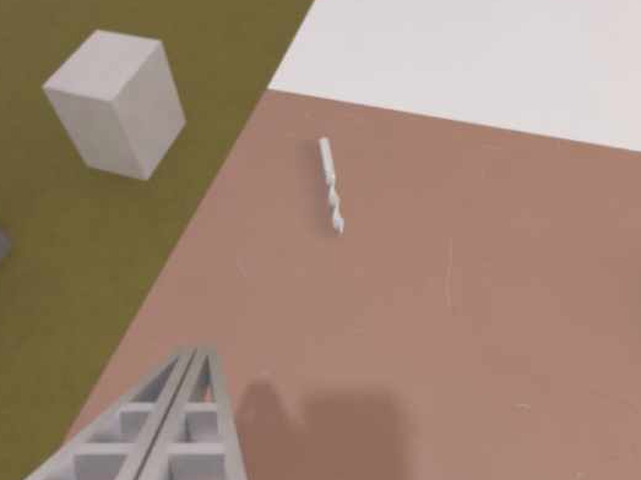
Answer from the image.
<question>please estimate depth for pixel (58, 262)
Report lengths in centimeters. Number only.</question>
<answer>137.8</answer>
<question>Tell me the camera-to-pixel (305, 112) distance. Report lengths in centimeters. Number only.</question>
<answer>33.3</answer>
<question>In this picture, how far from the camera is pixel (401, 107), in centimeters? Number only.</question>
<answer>33.3</answer>
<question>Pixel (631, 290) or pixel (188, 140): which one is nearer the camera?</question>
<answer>pixel (631, 290)</answer>
